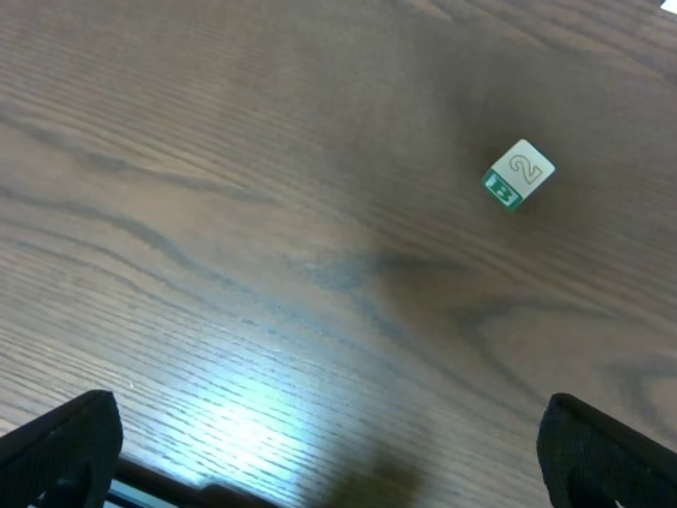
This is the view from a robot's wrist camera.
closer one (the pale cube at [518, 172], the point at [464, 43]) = the pale cube at [518, 172]
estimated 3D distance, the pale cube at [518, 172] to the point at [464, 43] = 0.12 m
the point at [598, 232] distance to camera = 0.32 m
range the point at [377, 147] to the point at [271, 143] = 0.08 m
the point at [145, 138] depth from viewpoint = 0.34 m
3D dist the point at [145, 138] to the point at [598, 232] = 0.34 m
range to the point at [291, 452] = 0.30 m
